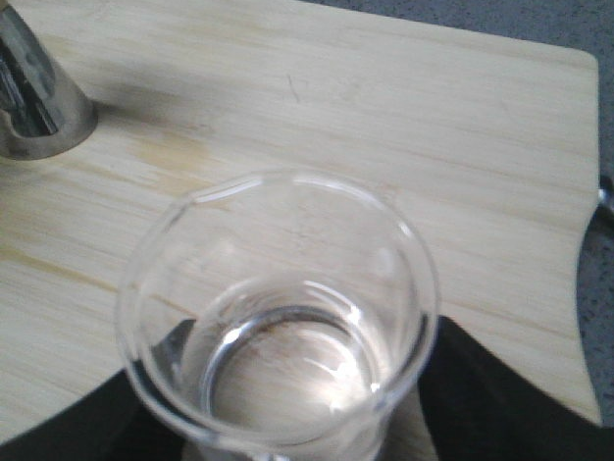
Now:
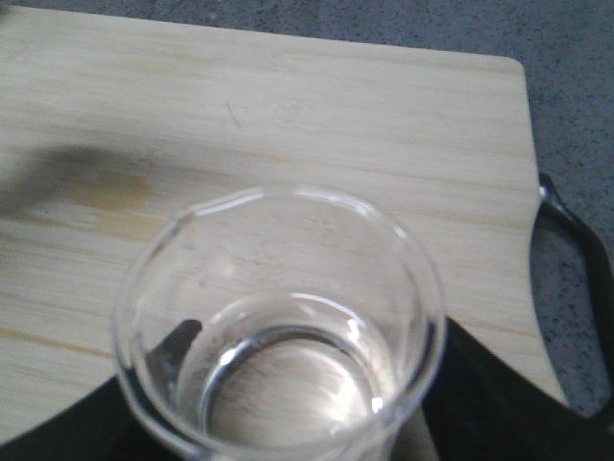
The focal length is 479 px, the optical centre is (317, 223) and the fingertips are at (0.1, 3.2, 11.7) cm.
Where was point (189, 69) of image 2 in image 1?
[255, 38]
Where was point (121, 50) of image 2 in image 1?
[191, 15]
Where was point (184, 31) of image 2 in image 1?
[254, 0]
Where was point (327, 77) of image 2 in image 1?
[390, 57]
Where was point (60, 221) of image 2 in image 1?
[124, 176]
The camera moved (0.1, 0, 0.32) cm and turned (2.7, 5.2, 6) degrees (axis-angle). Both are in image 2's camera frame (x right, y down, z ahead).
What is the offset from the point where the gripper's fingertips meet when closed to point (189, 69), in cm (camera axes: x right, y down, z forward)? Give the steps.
In image 1: (255, 38)
Lens distortion: small
Corrected for the turn = (255, 38) rotated by (-2.7, -5.2, -6) degrees = (194, 70)
Parallax in x = 194 - 189 = 5 px, too small to triangulate
Depth ~ 22.5 cm
Right of the camera = (x - centre x) * depth / focal length = (189 - 317) * 22.5 / 479 = -6.0 cm
Down from the camera = (y - centre y) * depth / focal length = (69 - 223) * 22.5 / 479 = -7.2 cm
Offset = (right, down, depth) - fingertips = (-6.0, -7.2, 22.5) - (0.1, 3.2, 11.7) = (-6.1, -10.4, 10.8) cm
Would closing now pinch that exact spot? no
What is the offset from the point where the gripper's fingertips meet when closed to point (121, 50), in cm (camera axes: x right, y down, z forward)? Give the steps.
In image 1: (191, 15)
Lens distortion: small
Corrected for the turn = (191, 15) rotated by (-2.7, -5.2, -6) degrees = (126, 52)
Parallax in x = 126 - 121 = 5 px, too small to triangulate
Depth ~ 23.6 cm
Right of the camera = (x - centre x) * depth / focal length = (121 - 317) * 23.6 / 479 = -9.7 cm
Down from the camera = (y - centre y) * depth / focal length = (50 - 223) * 23.6 / 479 = -8.5 cm
Offset = (right, down, depth) - fingertips = (-9.7, -8.5, 23.6) - (0.1, 3.2, 11.7) = (-9.8, -11.7, 11.9) cm
Would closing now pinch that exact spot? no
